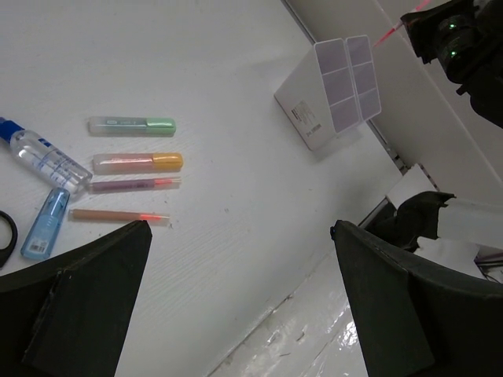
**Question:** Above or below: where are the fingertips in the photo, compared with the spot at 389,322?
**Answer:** Above.

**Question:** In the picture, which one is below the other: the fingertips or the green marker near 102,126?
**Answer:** The fingertips.

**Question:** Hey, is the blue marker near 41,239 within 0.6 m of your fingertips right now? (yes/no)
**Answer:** Yes.

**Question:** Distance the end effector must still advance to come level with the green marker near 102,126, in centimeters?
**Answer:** 24.5 cm.

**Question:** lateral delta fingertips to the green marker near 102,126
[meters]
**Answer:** 0.195 m to the left.

